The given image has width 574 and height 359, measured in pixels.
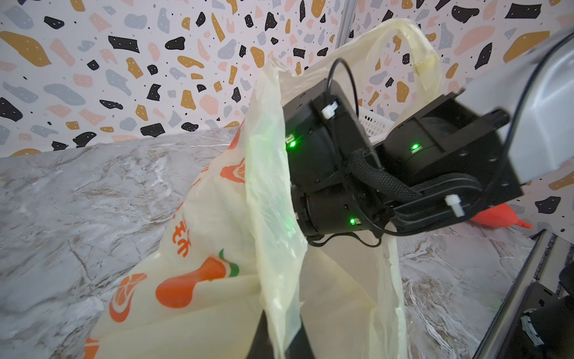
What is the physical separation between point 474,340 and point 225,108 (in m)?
0.745

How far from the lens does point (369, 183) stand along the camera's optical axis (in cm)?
14.3

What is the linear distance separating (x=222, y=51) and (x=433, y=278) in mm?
703

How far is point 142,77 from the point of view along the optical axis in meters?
0.502

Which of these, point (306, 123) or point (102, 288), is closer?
point (306, 123)

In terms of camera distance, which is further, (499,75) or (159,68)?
(159,68)

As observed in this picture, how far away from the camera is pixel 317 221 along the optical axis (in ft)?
0.618

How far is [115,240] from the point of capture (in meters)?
0.317

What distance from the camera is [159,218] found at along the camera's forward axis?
358 millimetres

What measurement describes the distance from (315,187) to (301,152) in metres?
0.031

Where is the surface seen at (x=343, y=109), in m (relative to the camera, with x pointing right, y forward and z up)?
(0.040, 0.132, 0.050)

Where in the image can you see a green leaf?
(233, 270)

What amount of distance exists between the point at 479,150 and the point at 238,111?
0.675 m

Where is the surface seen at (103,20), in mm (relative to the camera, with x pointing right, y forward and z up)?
(-375, 418, 331)

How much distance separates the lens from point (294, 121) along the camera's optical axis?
137mm

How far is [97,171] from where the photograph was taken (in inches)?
16.80

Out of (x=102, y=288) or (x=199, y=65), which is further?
(x=199, y=65)

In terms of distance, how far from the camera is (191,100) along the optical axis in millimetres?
592
